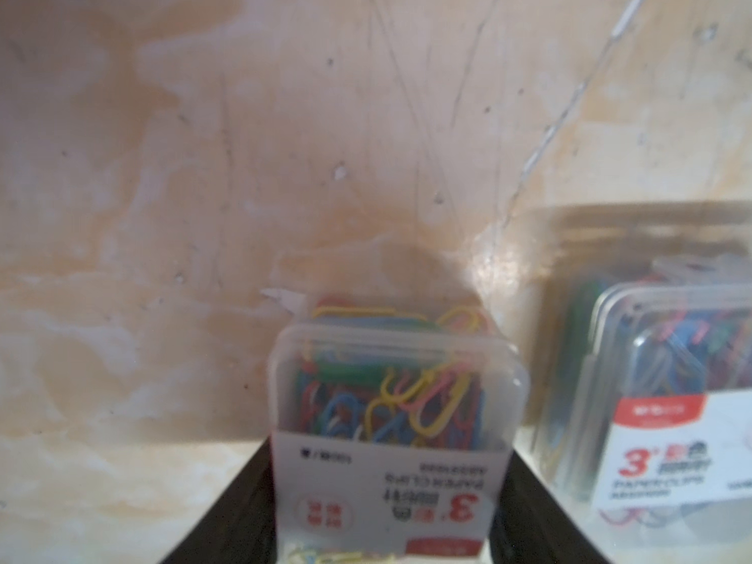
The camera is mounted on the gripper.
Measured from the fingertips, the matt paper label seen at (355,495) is 2.1 cm away.
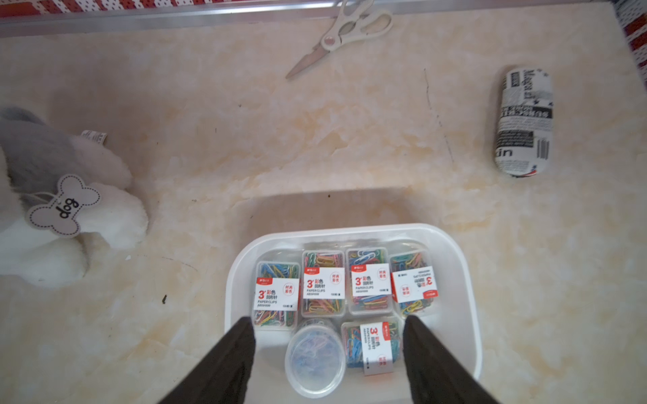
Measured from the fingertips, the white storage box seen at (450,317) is 22.8 cm away.
